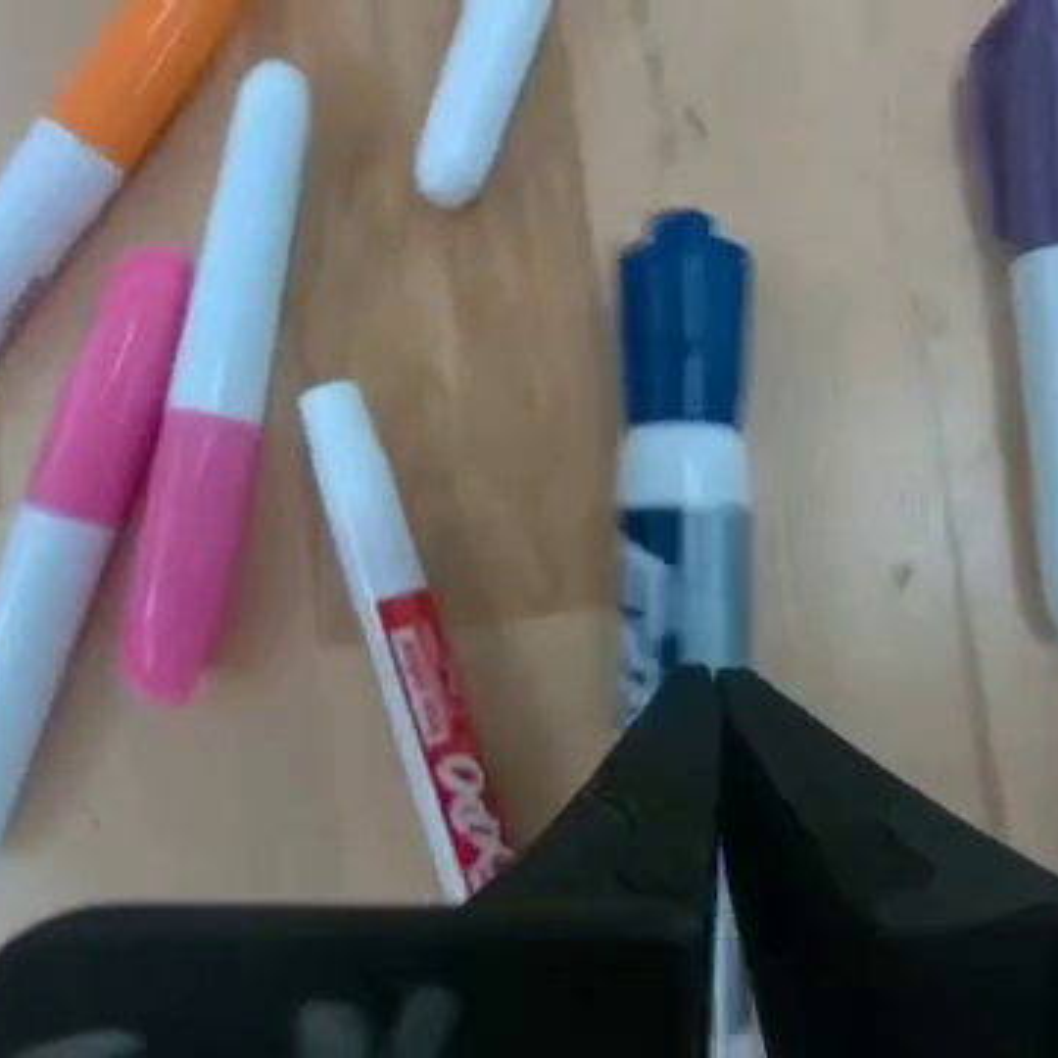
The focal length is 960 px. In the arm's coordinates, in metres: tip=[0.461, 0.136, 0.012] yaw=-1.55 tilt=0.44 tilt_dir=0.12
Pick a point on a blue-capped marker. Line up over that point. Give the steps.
Blue-capped marker: at (677, 468)
Spot straight below the gripper: (706, 684)
Error right in the picture ≈ -0.004 m
Error up in the picture ≈ 0.027 m
Picture right, in the arm's axes = (cos(yaw), sin(yaw)) = (cos(-1.55), sin(-1.55)) = (0.021, -1.000)
Picture up, in the arm's axes = (-sin(yaw), cos(yaw)) = (1.000, 0.021)
Move = error right × picture right + error up × picture up = -0.004 × (0.021, -1.000) + 0.027 × (1.000, 0.021) = (0.027, 0.005) m
Goal = tip + move = (0.461, 0.136) + (0.027, 0.005) = (0.488, 0.141) m
Distance to move = √(0.027² + 0.005²) = 0.027 m
Lined up to begin with (within 0.02 m)? 0.027 ≥ 0.02, so no
